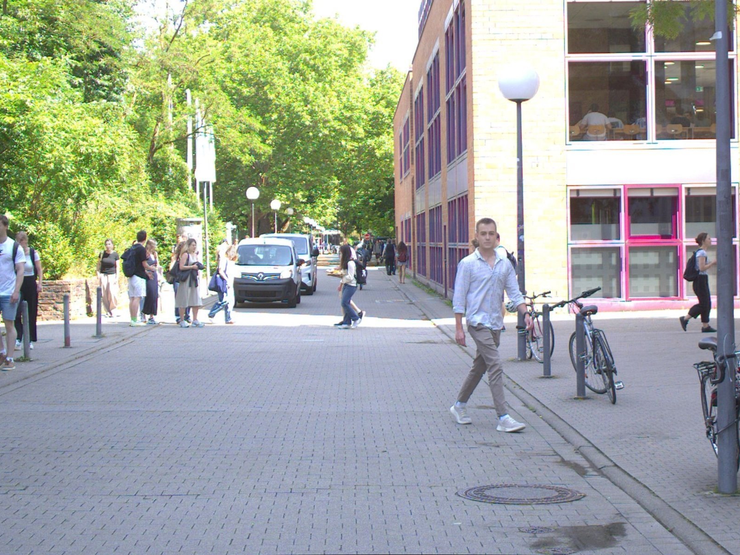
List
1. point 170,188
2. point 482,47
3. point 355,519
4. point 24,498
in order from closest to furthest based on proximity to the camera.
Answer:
point 355,519 → point 24,498 → point 482,47 → point 170,188

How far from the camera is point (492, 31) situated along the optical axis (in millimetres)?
34089

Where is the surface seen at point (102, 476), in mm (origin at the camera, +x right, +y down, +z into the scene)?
(-1850, 1362, 10988)

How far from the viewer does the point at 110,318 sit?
1330 inches

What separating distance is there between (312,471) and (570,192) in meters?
23.7

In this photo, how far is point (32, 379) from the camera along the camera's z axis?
18641 mm

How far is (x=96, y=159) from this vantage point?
33242 millimetres

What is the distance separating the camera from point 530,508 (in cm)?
958

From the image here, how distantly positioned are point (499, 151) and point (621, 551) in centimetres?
2631

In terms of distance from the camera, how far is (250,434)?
13544 mm

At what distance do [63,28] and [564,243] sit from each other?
16275 mm

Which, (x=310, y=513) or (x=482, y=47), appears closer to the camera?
(x=310, y=513)

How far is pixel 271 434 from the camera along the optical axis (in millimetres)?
13470

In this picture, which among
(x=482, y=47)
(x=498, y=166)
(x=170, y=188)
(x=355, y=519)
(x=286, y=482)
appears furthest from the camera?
(x=170, y=188)

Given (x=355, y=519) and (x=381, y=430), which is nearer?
(x=355, y=519)

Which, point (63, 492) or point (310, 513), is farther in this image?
point (63, 492)

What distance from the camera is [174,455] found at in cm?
1203

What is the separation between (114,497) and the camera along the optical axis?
9982mm

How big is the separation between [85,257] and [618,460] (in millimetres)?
22938

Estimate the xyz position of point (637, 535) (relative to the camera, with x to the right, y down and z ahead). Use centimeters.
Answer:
(148, 142, 876)

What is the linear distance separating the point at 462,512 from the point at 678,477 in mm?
1976

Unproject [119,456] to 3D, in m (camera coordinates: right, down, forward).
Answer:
(-1.88, 1.34, 11.94)

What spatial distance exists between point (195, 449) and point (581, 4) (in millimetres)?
23511
